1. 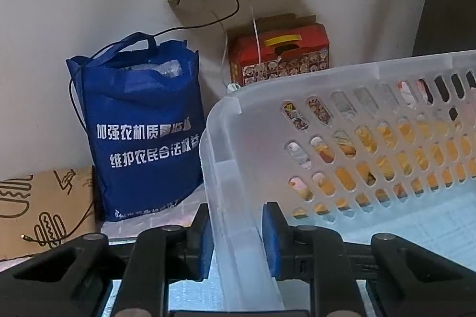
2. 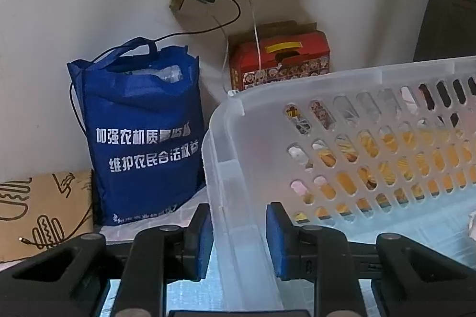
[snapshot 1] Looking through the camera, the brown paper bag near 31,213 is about 695 mm away.
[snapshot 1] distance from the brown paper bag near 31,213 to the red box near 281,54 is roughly 698 mm
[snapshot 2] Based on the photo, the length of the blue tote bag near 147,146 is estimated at 378 mm.
